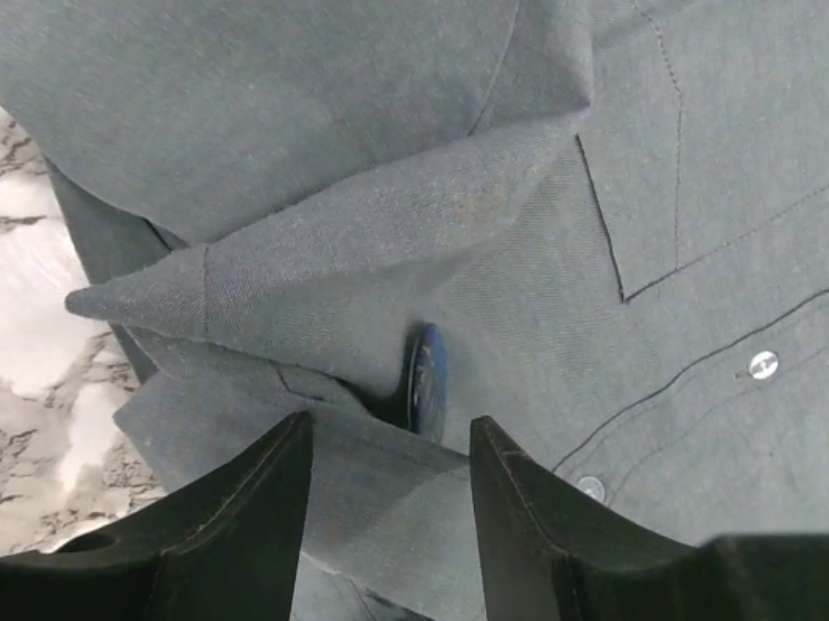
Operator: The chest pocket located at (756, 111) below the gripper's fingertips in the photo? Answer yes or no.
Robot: No.
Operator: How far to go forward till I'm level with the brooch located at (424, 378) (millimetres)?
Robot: ~22 mm.
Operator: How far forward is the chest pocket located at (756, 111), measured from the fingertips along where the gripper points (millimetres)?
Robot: ~102 mm.
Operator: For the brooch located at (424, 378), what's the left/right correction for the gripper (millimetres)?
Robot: Right: 9 mm.
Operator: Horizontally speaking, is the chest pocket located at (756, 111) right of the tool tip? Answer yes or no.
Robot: Yes.
